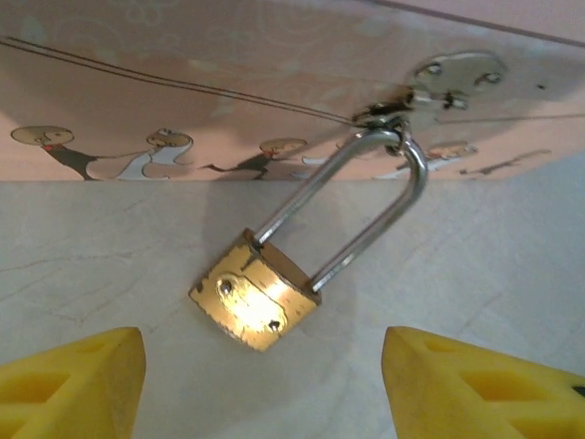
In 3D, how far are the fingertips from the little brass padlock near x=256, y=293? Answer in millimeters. 17 millimeters
